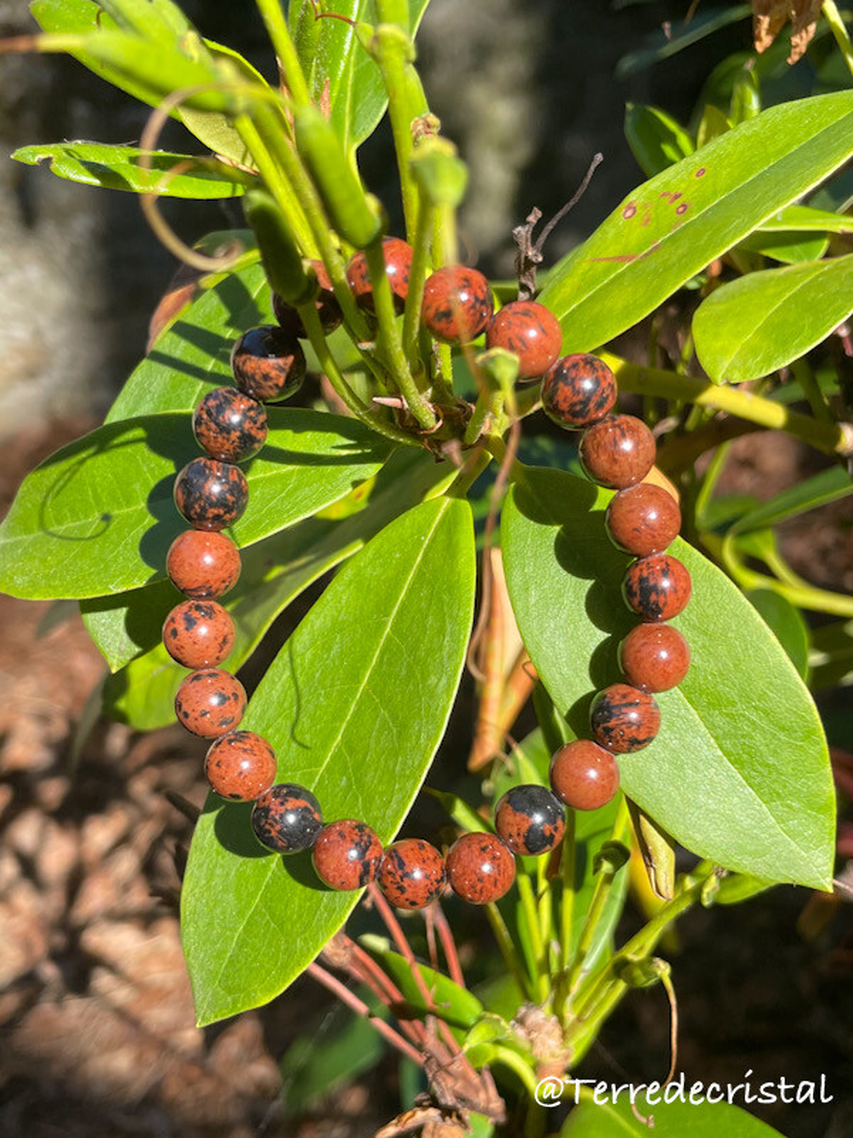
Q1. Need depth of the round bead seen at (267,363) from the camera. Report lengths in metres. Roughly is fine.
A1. Around 0.17 meters.

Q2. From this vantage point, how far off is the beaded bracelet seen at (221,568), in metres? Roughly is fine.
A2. Around 0.17 meters.

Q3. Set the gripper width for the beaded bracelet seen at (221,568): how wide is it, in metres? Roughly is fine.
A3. Around 0.06 meters.

